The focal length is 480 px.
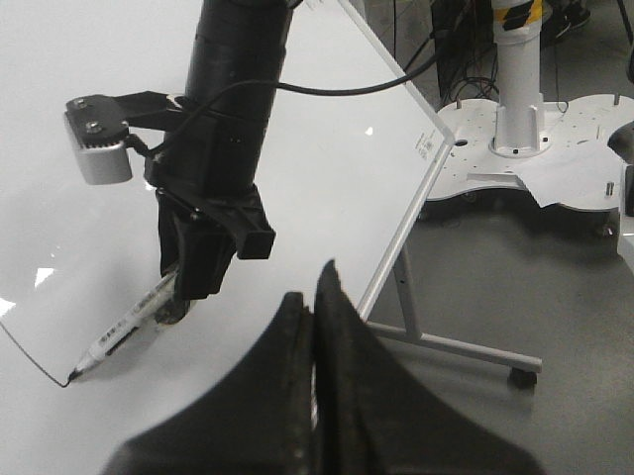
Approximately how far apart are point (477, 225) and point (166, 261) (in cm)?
149.9

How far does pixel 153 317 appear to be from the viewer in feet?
1.195

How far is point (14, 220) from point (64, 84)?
0.128 meters

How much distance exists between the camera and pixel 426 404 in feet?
0.233

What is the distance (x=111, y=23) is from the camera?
1.523ft

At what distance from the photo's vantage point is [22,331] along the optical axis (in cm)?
34.0

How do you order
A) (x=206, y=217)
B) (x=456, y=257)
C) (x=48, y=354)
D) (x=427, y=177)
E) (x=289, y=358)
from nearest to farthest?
(x=289, y=358) → (x=206, y=217) → (x=48, y=354) → (x=427, y=177) → (x=456, y=257)

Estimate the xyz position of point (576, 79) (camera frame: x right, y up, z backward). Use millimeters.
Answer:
(1200, 632, -2278)

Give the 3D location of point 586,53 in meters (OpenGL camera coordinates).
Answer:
(1.348, 0.810, -2.454)

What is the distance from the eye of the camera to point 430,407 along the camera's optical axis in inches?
2.77

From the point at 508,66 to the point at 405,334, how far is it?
92.3 cm

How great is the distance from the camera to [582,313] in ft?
4.335

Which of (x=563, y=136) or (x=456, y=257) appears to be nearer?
(x=456, y=257)

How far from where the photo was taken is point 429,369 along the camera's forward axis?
1.295 metres

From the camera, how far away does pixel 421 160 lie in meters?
0.711

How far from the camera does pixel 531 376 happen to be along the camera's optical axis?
121.2 cm

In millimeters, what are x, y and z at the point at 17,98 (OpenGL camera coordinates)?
(-238, 93, -387)

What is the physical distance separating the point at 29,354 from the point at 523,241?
4.964 ft

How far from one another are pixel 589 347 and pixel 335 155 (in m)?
1.009

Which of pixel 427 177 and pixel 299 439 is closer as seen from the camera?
pixel 299 439

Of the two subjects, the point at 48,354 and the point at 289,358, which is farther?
the point at 48,354

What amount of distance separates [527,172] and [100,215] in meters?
1.543

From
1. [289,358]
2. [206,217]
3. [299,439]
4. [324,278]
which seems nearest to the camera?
[299,439]
